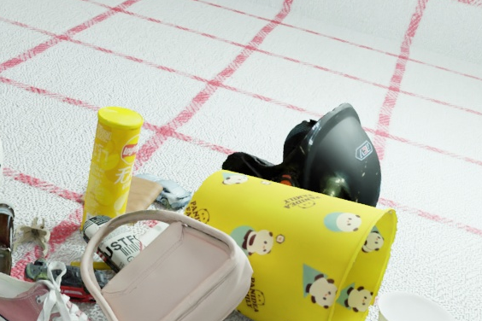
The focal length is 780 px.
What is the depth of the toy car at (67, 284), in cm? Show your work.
Edges: (24, 271), (114, 276)
Physical size across the view ≈ 12.8 cm
Size in pixels = √((114 − 24)² + (276 − 271)²) = 90 px
Depth = focal length × physical size / size in pixels = 780 × 12.8 / 90 = 110.9 cm
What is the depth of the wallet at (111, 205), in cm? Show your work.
Edges: (85, 195), (159, 194)
Physical size across the view ≈ 13.2 cm
Size in pixels = √((159 − 85)² + (195 − 194)²) = 74 px
Depth = focal length × physical size / size in pixels = 780 × 13.2 / 74 = 139.1 cm
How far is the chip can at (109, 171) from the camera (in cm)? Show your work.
Edges: (122, 107), (104, 216)
Physical size across the view ≈ 17.4 cm
Size in pixels = √((122 − 104)² + (216 − 107)²) = 110 px
Depth = focal length × physical size / size in pixels = 780 × 17.4 / 110 = 123.4 cm
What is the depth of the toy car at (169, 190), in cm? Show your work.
Edges: (136, 174), (185, 206)
Physical size across the view ≈ 10.8 cm
Size in pixels = √((185 − 136)² + (206 − 174)²) = 59 px
Depth = focal length × physical size / size in pixels = 780 × 10.8 / 59 = 142.8 cm
